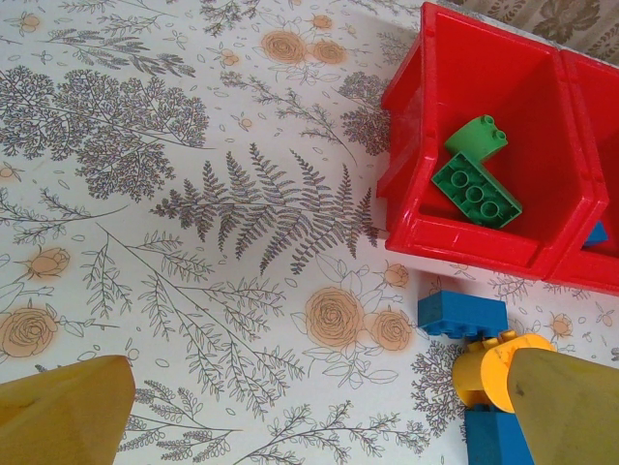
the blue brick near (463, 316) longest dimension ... 5.7 cm
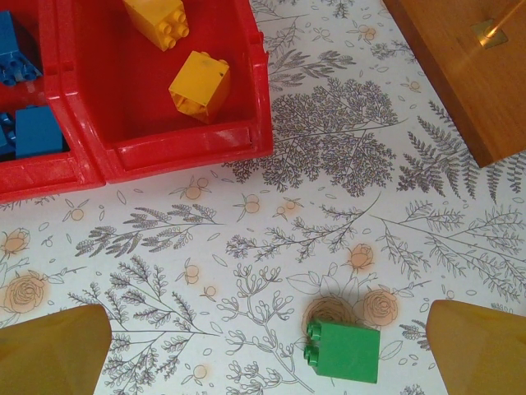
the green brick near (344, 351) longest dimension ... 4.8 cm
